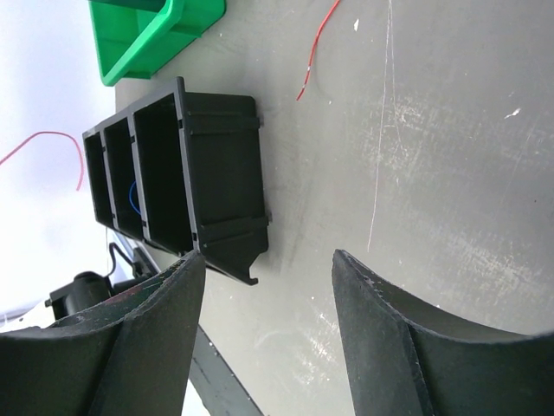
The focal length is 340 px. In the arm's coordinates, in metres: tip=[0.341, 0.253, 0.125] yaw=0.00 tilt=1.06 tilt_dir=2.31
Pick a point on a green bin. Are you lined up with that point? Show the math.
Green bin: at (183, 19)
Where the gripper would land if lowered straight down: (399, 225)
Offset right in the image: about -0.203 m
Offset up in the image: about 0.167 m
Image right, in the arm's axes = (cos(yaw), sin(yaw)) = (cos(0.00), sin(0.00)) = (1.000, 0.000)
Image up, in the arm's axes = (-sin(yaw), cos(yaw)) = (0.000, 1.000)
Move = offset right * image right + offset up * image up = -0.203 * (1.000, 0.000) + 0.167 * (0.000, 1.000) = (-0.203, 0.167) m
New position = tip + move = (0.341, 0.253) + (-0.203, 0.167) = (0.138, 0.420) m
Length of the move = sqrt((-0.203)^2 + 0.167^2) = 0.263 m
Lined up (within 0.02 m)? 0.263 >= 0.02, so no
